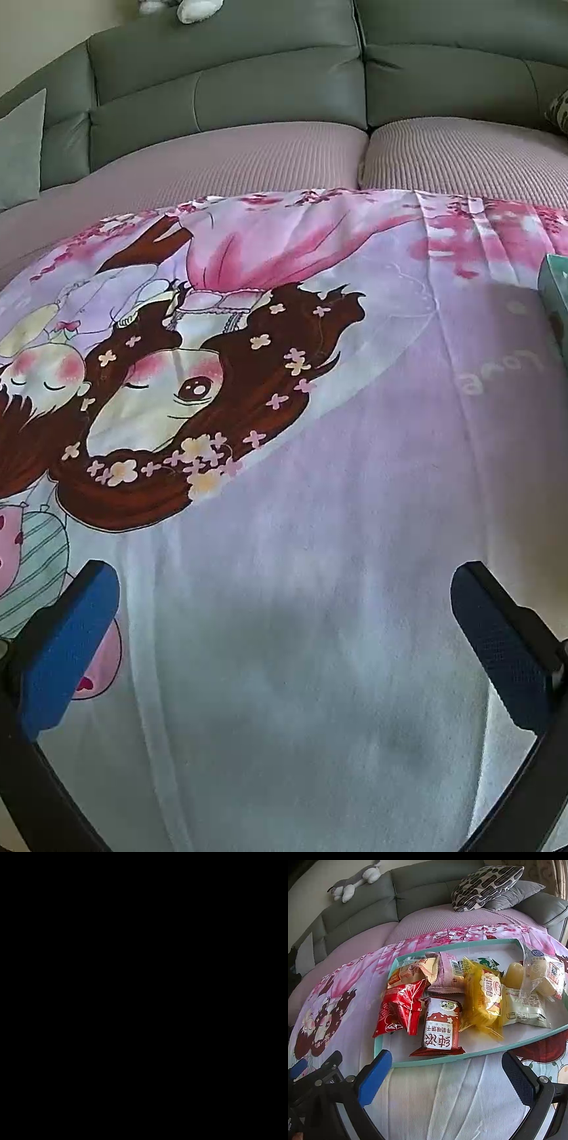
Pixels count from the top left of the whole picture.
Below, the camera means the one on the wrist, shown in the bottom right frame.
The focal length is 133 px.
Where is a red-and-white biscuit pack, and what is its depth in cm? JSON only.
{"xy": [440, 1026], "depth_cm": 15.1}
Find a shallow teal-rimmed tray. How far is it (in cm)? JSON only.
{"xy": [443, 1060], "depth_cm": 14.5}
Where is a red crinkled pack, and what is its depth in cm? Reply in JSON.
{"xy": [400, 1008], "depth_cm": 13.3}
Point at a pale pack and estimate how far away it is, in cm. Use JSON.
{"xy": [523, 1006], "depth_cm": 16.0}
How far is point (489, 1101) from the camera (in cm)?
12.1
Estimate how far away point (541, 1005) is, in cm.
16.4
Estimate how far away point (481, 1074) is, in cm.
14.2
